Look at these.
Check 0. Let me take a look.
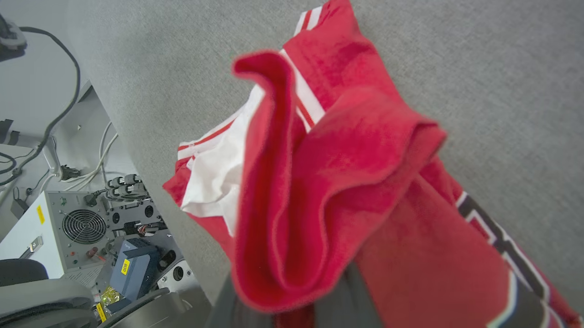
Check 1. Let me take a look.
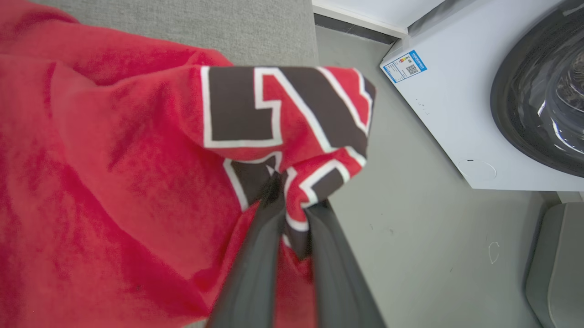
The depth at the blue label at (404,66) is 67.8 cm.
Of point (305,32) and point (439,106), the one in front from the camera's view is point (305,32).
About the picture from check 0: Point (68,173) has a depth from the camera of 90.2 cm.
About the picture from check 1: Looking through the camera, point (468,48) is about 56.4 cm away.
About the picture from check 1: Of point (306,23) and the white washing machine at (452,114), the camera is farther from the white washing machine at (452,114).
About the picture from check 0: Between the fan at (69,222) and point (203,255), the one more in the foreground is point (203,255).
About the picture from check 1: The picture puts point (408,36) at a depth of 66.7 cm.
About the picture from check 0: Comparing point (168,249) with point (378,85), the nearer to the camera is point (378,85).
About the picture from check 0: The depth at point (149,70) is 23.7 cm.
